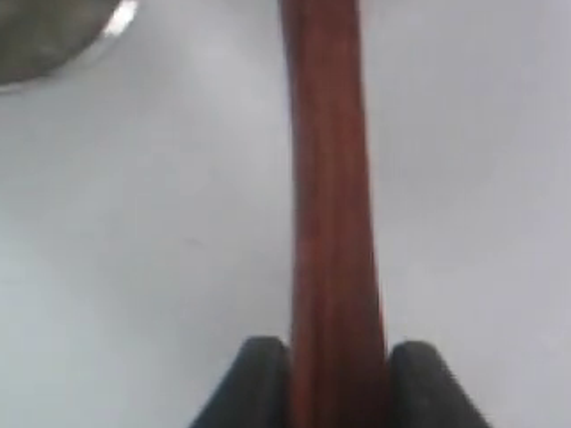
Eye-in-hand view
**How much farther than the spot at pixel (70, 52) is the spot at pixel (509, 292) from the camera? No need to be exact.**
19 cm

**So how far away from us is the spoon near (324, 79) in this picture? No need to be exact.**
11 cm

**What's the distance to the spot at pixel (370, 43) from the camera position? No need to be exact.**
31 cm

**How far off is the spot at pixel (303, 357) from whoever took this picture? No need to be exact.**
11 cm

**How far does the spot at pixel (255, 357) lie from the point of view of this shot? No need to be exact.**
11 cm

